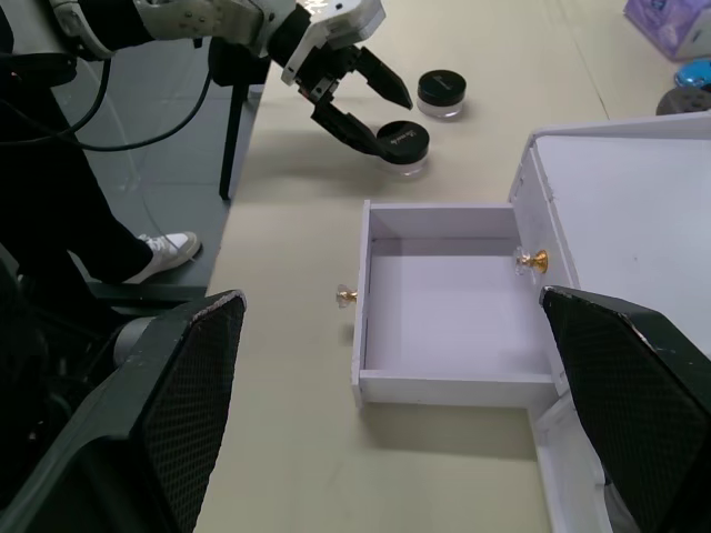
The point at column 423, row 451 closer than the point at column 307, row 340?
yes

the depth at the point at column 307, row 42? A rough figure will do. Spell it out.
three hundred forty-nine millimetres

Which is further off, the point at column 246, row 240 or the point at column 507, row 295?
the point at column 246, row 240

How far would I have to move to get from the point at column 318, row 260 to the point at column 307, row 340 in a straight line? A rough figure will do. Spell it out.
seventy-four millimetres

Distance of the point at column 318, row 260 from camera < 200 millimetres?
no

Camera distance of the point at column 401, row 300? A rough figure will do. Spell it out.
three hundred thirty-eight millimetres

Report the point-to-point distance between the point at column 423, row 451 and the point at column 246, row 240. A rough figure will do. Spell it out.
two hundred twenty-nine millimetres

